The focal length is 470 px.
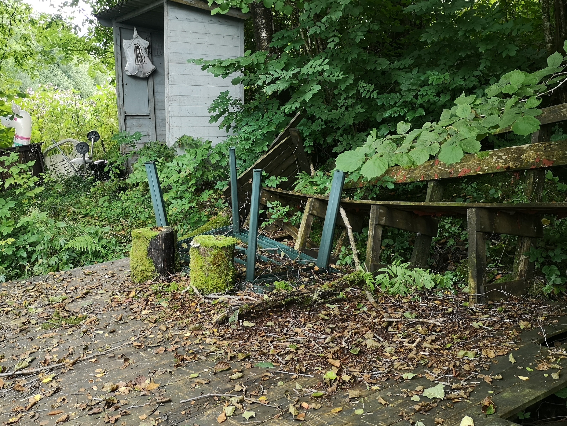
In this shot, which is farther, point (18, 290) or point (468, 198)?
point (468, 198)

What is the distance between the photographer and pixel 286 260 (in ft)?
18.4

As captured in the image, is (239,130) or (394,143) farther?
(239,130)

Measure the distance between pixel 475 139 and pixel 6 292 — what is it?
517 cm

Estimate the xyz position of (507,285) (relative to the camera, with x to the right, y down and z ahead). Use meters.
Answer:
(2.14, 0.69, 4.50)

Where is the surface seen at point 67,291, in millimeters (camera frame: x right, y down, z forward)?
(-2388, 862, 5270)

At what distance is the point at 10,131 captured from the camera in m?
8.93

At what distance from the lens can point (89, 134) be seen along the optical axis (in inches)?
448

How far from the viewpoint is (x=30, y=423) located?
277cm

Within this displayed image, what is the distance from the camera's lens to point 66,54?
16.0m

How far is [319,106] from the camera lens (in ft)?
23.8

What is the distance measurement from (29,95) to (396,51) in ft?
29.1

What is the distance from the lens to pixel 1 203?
23.4 feet

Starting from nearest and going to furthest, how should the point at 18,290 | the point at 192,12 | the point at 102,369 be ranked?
1. the point at 102,369
2. the point at 18,290
3. the point at 192,12

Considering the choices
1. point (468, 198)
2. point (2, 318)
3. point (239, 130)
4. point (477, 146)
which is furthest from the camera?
point (239, 130)

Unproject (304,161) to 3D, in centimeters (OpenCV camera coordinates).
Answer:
(35, -84, 767)

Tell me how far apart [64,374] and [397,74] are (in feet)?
18.4

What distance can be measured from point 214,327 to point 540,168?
3.52 meters

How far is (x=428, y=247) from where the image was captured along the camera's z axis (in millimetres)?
5593

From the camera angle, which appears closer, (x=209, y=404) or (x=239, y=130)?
(x=209, y=404)

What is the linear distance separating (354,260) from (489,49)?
349 cm

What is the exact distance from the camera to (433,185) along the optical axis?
17.4 ft

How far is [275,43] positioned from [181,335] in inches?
218
